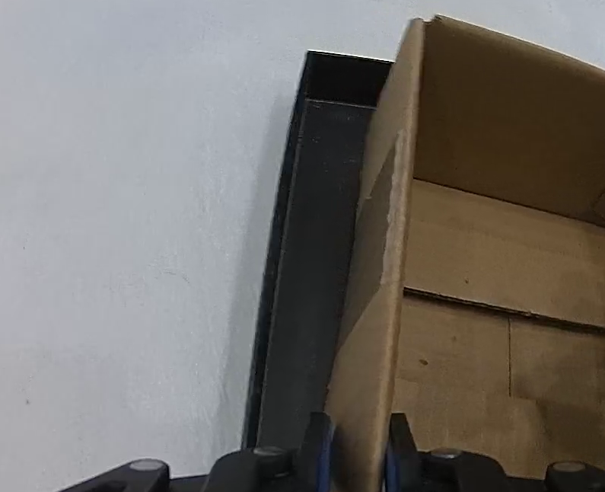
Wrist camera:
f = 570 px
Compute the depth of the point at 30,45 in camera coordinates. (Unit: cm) approx. 36.1 cm
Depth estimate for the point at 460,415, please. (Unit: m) approx. 0.227 m
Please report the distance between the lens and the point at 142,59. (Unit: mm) approx. 357 mm
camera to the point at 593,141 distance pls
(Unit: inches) approx. 9.9 in
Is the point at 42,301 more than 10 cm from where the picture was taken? yep
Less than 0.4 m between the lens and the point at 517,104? yep
